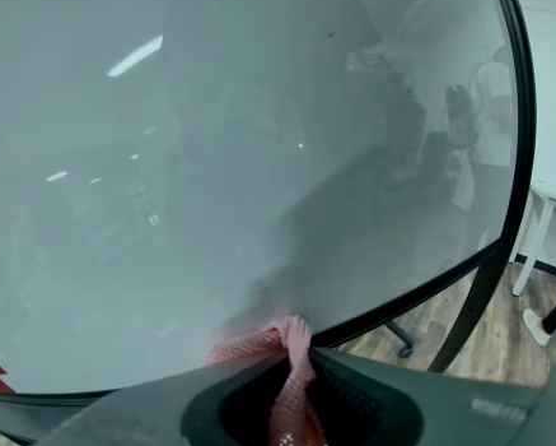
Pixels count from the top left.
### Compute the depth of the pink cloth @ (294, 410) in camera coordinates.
Looks like 7 cm.

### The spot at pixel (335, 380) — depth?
Somewhere near 7 cm.

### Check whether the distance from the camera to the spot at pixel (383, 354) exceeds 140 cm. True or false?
false

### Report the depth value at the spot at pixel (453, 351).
Roughly 26 cm from the viewpoint.

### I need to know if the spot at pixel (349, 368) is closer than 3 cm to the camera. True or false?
false

